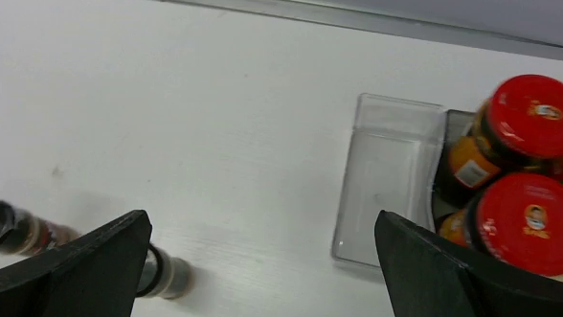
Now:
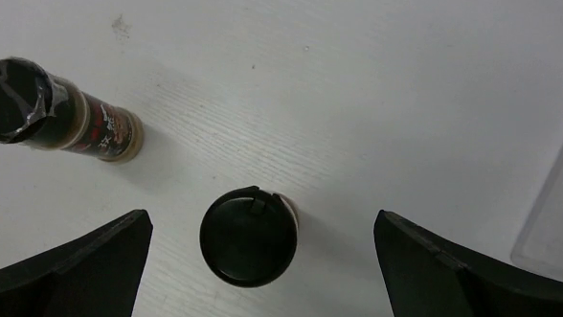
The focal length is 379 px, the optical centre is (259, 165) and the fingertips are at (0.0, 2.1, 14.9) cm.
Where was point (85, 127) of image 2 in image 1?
[36, 236]
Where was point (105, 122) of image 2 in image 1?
[50, 232]
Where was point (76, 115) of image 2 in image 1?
[30, 228]
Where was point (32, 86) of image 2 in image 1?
[2, 213]
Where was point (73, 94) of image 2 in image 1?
[28, 216]
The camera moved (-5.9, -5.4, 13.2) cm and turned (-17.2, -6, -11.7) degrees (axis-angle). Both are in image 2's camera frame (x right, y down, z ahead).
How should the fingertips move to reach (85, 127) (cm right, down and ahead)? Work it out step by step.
Match in image 1: (36, 236)
Lens distortion: small
Corrected for the turn = (36, 236) rotated by (17.2, 6, 11.7) degrees = (87, 81)
Parallax in y = 81 - 127 = -46 px
Pixels from centre = 81 - 165 = -84 px
Depth = (focal length · move down - pixels from centre · move ahead) / parallax = (379 · (-5.4) - (-84) · 13.2) / (-46) = (-2046.6 - (-1108.8)) / (-46) = -937.8 / (-46) = 20.4 cm
Right of the camera = (x - centre x) · depth / focal length = (85 - 259) · 20.4 / 379 = -9.4 cm
Down from the camera = (y - centre y) · depth / focal length = (127 - 165) · 20.4 / 379 = -2.0 cm
From the fingertips = (right, down, depth) - fingertips = (-9.4, -2.0, 20.4) - (0.0, 2.1, 14.9) = (-9.4, -4.1, 5.5) cm
Between the fingers? no
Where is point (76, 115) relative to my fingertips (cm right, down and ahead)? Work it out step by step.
Match in image 1: (30, 228)
Lens distortion: small
Corrected for the turn = (30, 228) rotated by (17.2, 6, 11.7) degrees = (82, 72)
Parallax in y = 72 - 115 = -43 px
Pixels from centre = 72 - 165 = -93 px
Depth = (focal length · move down - pixels from centre · move ahead) / parallax = (379 · (-5.4) - (-93) · 13.2) / (-43) = (-2046.6 - (-1227.6)) / (-43) = -819 / (-43) = 19.0 cm
Right of the camera ≈ -9.4 cm
Down from the camera ≈ -2.5 cm
From the fingertips = (right, down, depth) - fingertips = (-9.4, -2.5, 19.0) - (0.0, 2.1, 14.9) = (-9.4, -4.6, 4.1) cm
Between the fingers? no
